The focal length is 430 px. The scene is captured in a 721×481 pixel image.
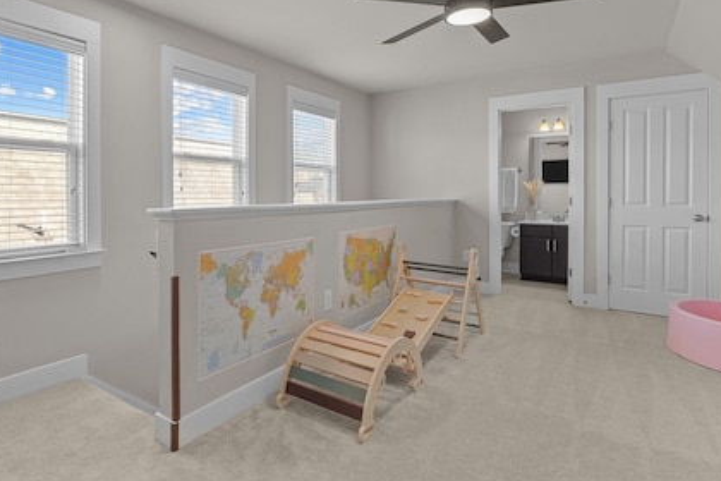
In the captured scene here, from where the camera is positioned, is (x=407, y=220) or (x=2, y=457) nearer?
(x=2, y=457)

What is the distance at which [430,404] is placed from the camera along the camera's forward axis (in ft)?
8.17

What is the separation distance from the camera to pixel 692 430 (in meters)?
2.34

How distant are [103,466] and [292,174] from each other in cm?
299

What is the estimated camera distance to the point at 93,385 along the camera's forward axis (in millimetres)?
2555

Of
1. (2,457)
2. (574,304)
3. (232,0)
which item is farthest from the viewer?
(574,304)

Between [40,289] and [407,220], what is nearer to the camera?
[40,289]

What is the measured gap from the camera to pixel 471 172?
5172mm

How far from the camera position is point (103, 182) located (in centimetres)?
265

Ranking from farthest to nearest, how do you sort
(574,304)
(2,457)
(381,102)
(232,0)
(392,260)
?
(381,102) > (574,304) > (392,260) > (232,0) > (2,457)

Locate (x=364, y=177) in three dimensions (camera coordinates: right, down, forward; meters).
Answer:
(0.02, -0.86, 5.71)

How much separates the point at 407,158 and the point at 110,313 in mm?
3874

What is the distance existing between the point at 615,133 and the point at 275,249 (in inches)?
146

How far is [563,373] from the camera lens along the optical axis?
2.98 meters

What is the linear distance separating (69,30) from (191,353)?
2091mm

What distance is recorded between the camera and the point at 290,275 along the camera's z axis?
8.55 ft

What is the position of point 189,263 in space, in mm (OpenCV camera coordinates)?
(-818, 102, 1986)

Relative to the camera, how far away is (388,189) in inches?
225

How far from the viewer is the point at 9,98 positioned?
2182mm

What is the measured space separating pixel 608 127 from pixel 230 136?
11.9 ft

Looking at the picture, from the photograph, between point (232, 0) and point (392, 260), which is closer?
point (232, 0)

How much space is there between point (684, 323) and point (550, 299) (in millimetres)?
1700

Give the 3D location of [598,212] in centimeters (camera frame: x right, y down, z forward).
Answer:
(231, -32, 454)
